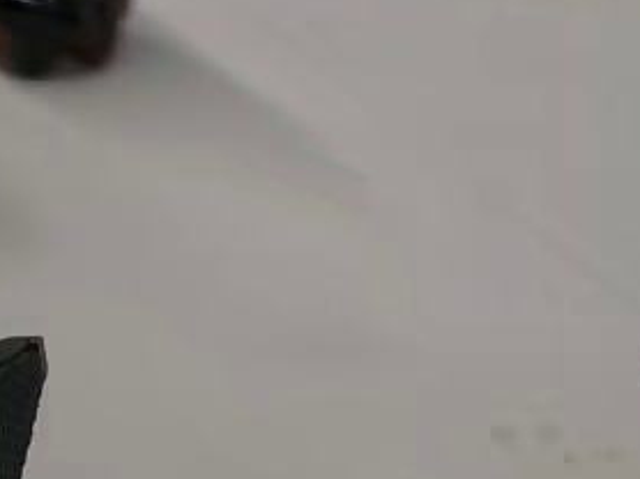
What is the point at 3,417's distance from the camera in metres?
0.090

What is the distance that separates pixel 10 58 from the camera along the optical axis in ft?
1.179

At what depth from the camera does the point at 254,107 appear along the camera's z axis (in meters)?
0.397

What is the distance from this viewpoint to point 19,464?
0.314 feet
